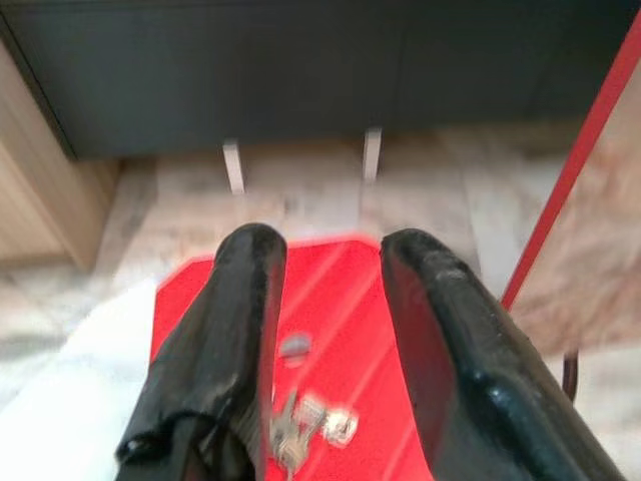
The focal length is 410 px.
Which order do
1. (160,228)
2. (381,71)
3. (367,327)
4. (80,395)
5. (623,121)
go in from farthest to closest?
(160,228) > (381,71) > (80,395) > (367,327) > (623,121)

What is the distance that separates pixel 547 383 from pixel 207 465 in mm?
54

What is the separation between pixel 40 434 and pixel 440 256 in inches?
36.70

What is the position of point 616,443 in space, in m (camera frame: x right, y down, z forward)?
(0.566, 0.390, 0.749)

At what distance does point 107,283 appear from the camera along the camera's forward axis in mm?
977

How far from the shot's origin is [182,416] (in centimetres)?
6.4

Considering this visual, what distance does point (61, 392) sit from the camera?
80.2 centimetres

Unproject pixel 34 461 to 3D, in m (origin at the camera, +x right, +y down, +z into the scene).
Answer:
(-0.497, 0.402, 0.720)

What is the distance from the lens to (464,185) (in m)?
1.22

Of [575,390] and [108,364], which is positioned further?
[108,364]

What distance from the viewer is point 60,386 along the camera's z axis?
809mm

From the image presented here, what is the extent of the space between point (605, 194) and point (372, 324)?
243mm

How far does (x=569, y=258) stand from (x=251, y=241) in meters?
0.44

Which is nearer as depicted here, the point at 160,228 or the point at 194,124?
the point at 194,124

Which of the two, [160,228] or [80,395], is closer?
[80,395]

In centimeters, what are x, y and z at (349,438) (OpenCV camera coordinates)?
(2.7, 16.4, 32.2)

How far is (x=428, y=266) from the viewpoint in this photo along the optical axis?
0.246ft

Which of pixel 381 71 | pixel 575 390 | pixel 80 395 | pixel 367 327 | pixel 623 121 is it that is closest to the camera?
pixel 623 121

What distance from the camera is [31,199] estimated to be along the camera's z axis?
0.83 m

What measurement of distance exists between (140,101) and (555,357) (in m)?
0.94

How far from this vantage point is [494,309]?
6.5 centimetres

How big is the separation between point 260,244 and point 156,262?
1023mm

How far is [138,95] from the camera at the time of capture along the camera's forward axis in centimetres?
88.7
